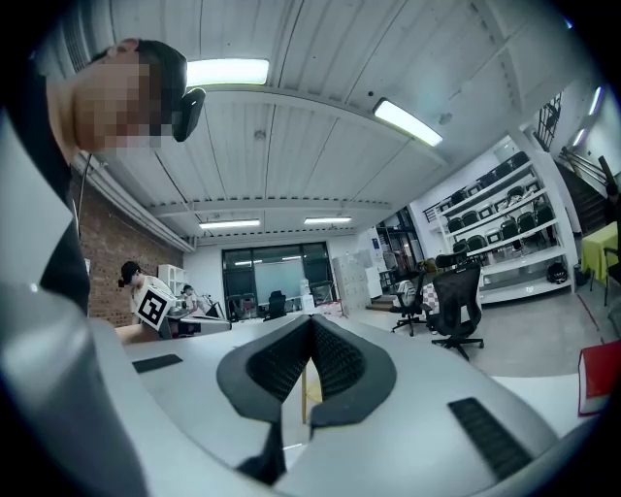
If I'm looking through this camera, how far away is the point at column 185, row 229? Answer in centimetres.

about 316 cm

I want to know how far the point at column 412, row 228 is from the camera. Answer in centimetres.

about 529 cm

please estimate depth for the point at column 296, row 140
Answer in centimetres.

about 169 cm

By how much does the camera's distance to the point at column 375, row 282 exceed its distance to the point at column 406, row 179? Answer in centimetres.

about 184 cm

